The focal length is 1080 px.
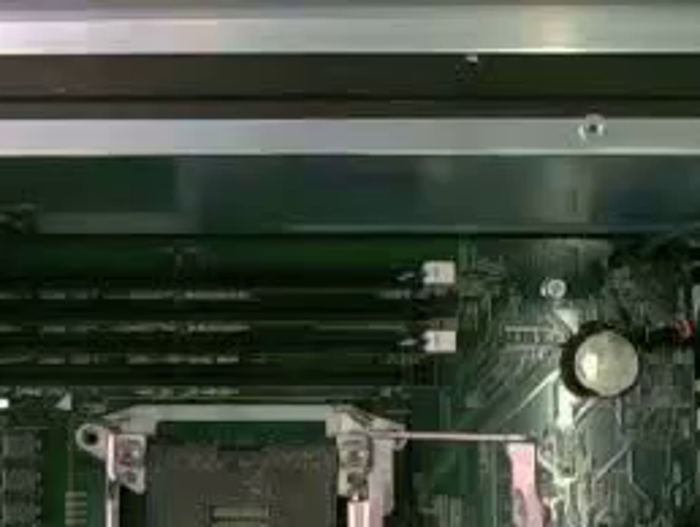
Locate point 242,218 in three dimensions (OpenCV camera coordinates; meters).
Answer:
(-0.032, -0.013, 0.322)

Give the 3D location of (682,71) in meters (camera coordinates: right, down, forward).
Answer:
(0.058, -0.034, 0.207)

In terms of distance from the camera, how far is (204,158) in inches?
7.82

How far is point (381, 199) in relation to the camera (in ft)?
0.97

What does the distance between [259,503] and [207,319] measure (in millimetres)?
59

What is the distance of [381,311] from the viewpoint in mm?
343

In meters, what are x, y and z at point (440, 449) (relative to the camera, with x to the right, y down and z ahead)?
(0.027, 0.058, 0.343)

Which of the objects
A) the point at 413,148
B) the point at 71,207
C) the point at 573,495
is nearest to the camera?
the point at 413,148

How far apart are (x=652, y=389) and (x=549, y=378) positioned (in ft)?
0.11

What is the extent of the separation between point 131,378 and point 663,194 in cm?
16.1

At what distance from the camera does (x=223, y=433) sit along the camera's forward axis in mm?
331

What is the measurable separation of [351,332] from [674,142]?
0.503 ft

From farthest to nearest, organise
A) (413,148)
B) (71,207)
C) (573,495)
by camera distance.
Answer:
(573,495) → (71,207) → (413,148)

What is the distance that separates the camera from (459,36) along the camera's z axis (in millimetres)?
383

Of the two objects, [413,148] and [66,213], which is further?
[66,213]

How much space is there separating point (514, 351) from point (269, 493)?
8.9 cm

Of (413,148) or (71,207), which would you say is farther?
(71,207)

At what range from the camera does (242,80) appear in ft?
0.64

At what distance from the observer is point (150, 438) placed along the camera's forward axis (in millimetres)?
328

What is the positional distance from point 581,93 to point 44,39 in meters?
0.22

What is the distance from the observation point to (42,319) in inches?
12.91

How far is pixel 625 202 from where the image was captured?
1.019 feet
